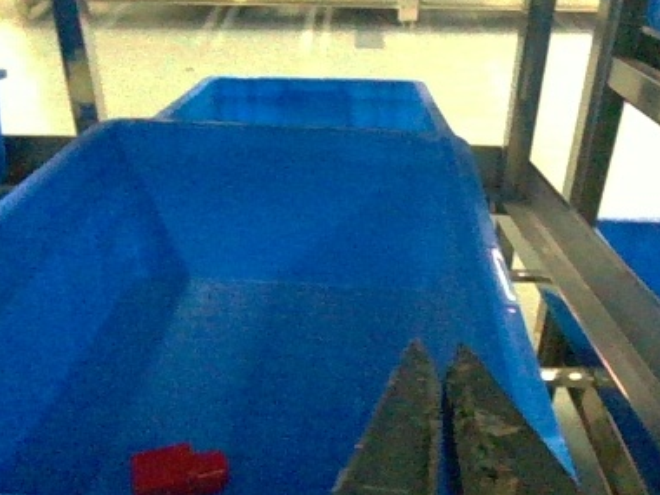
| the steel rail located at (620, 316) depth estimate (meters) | 0.696 |
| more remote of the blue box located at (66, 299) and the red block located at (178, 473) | blue box |
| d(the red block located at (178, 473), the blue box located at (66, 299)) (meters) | 0.168 |
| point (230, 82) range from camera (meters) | 1.011 |
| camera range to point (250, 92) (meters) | 1.018 |
